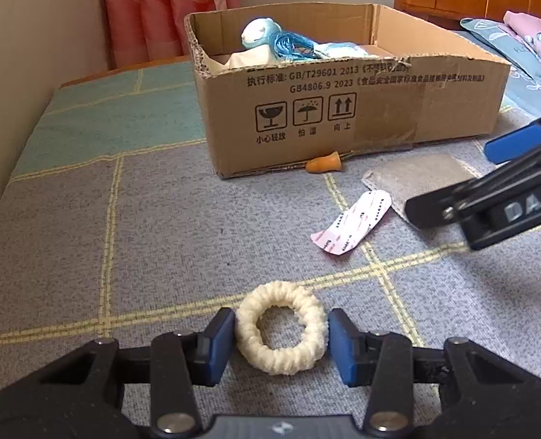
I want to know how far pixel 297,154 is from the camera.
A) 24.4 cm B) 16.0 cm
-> A) 24.4 cm
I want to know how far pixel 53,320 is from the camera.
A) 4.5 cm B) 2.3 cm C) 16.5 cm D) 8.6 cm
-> C) 16.5 cm
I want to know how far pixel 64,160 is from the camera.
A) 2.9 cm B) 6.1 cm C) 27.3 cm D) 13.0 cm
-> C) 27.3 cm
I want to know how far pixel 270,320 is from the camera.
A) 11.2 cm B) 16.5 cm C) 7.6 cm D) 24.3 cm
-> B) 16.5 cm
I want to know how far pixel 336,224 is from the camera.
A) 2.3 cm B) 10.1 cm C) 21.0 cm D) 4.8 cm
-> C) 21.0 cm
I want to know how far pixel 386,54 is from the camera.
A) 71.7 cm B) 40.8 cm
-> B) 40.8 cm
